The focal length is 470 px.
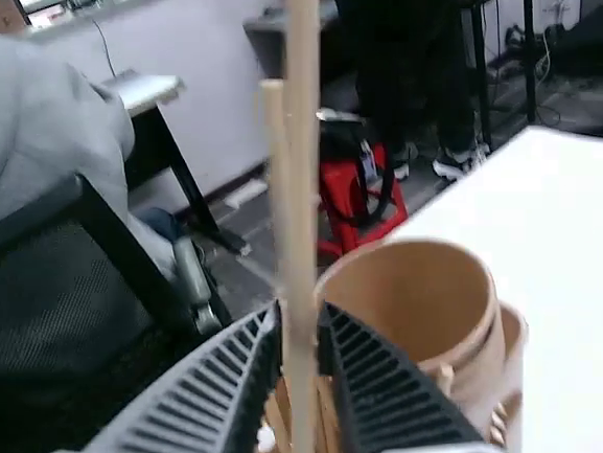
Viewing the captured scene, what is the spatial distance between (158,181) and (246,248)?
1.786ft

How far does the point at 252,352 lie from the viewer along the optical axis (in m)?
0.105

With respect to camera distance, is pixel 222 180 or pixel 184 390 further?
pixel 222 180

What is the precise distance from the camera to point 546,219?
464mm

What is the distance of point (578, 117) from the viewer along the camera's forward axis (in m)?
1.992

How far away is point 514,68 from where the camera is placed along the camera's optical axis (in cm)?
259.7

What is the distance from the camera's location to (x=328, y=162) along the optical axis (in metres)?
1.407

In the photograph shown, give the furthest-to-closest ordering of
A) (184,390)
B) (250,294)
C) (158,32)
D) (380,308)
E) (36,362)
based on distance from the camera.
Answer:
(158,32)
(250,294)
(36,362)
(380,308)
(184,390)

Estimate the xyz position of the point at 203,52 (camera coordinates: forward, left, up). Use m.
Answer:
(2.124, 0.438, 0.775)

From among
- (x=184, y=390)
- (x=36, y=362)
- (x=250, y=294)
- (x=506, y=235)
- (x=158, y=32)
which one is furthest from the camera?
(x=158, y=32)

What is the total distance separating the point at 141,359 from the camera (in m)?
0.658

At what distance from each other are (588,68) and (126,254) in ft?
4.866

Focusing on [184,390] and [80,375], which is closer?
[184,390]

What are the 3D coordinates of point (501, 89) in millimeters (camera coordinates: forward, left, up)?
(2431, -1030, 706)

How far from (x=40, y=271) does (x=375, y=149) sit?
1.092 metres

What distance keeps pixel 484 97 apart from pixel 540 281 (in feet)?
5.664

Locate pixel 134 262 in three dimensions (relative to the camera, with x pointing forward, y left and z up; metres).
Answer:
(0.574, 0.202, -0.043)

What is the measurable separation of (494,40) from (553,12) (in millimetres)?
323

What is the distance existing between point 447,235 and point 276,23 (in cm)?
178.4

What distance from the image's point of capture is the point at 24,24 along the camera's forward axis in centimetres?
178.3

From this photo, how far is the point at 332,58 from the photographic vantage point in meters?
2.293

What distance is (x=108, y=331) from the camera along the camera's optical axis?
620 millimetres

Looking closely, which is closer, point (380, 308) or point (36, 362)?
point (380, 308)
